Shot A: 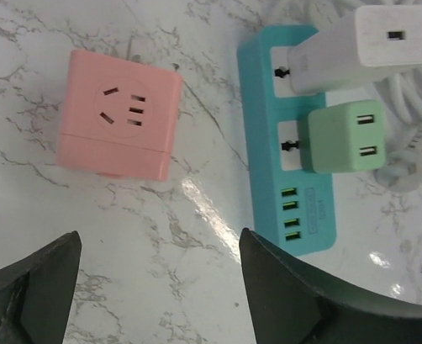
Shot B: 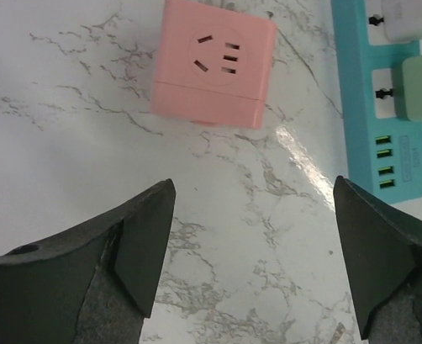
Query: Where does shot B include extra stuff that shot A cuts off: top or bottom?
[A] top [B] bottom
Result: [B] bottom
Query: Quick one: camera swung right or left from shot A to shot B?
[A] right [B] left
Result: [B] left
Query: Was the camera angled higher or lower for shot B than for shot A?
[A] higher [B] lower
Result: [B] lower
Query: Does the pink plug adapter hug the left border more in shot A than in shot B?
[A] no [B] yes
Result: [B] yes
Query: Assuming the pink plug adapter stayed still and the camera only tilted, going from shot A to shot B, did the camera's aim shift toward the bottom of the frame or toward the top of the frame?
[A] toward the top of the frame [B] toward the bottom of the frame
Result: [B] toward the bottom of the frame
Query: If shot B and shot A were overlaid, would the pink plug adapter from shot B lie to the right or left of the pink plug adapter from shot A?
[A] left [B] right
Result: [B] right
